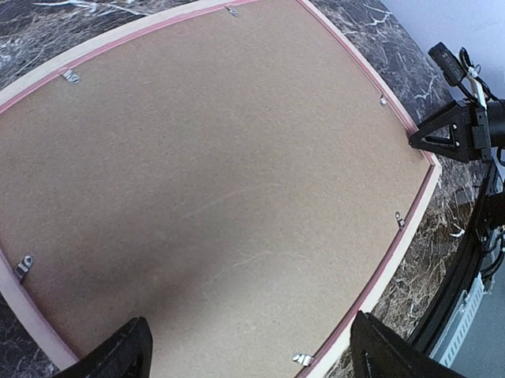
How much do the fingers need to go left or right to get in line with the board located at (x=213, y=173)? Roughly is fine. 1 inch left.
